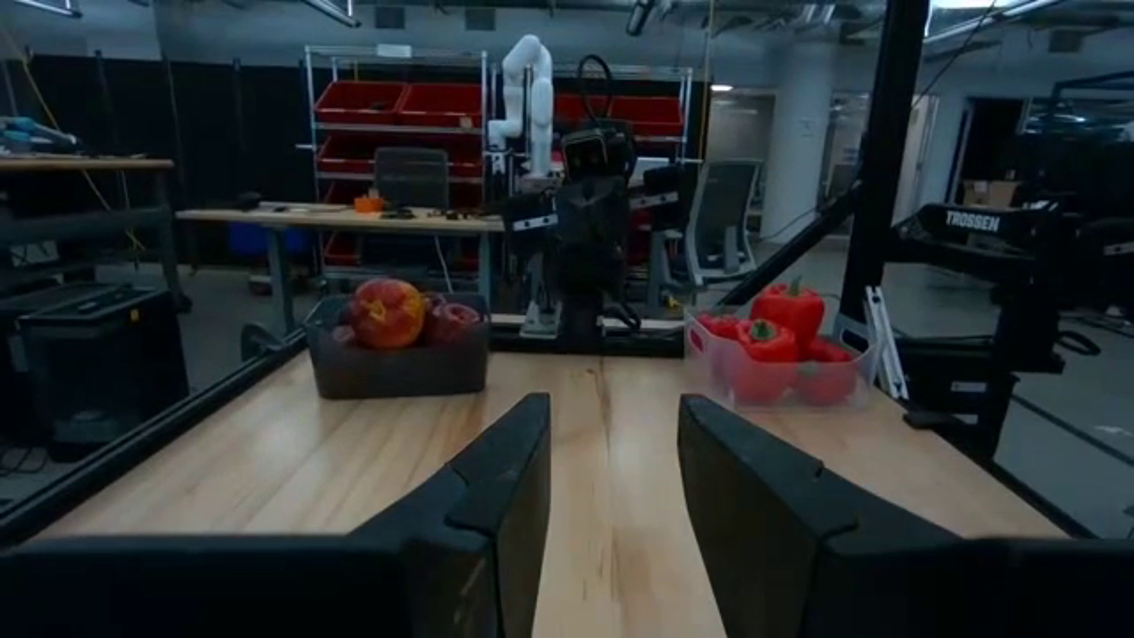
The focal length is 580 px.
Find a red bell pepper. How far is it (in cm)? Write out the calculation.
Position in the image: (789, 303)
Endpoints: (765, 289), (816, 333)
Span in pixels = √((816 − 765)² + (333 − 289)²) = 67 px
True span ≈ 7.3 cm
Distance = focal length × true span ÷ span in pixels = 580 × 7.3 ÷ 67 = 63.2 cm
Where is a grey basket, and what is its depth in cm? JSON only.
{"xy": [419, 371], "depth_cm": 60.3}
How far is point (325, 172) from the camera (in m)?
3.54
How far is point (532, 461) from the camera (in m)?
0.08
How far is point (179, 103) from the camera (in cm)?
363.7
